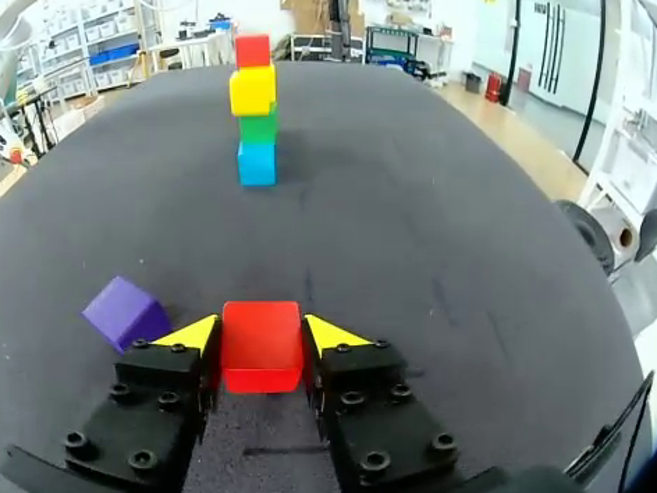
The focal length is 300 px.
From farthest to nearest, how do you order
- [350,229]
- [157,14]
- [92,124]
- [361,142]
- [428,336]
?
[157,14] > [92,124] > [361,142] > [350,229] > [428,336]

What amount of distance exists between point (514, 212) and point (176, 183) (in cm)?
31.8

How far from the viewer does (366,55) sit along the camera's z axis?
3.39 m

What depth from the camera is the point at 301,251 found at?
0.19 metres

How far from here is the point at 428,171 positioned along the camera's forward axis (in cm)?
27.8

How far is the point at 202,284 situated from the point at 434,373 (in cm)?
14.0

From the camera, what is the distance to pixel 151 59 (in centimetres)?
299.6

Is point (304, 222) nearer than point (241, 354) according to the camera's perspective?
No

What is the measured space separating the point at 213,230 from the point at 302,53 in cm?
388.9

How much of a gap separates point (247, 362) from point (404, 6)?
4.93m

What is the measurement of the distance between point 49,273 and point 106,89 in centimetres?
519.7

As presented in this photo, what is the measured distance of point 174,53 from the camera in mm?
2696

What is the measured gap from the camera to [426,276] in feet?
0.60

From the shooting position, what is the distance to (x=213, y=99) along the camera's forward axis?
0.41m

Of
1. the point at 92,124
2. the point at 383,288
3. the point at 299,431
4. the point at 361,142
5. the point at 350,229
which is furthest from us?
the point at 92,124

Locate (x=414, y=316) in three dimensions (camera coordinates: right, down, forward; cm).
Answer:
(5.0, 4.1, 16.1)

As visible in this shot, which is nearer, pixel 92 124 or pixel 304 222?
pixel 304 222

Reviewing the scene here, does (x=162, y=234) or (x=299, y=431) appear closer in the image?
(x=299, y=431)

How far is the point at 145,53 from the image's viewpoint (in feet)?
9.54

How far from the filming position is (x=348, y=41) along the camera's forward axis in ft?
7.06

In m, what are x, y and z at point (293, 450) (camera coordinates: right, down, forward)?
(-0.010, 0.090, 0.106)

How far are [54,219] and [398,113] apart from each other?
0.45m

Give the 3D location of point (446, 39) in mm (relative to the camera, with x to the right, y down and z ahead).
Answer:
(1997, -3022, 3445)
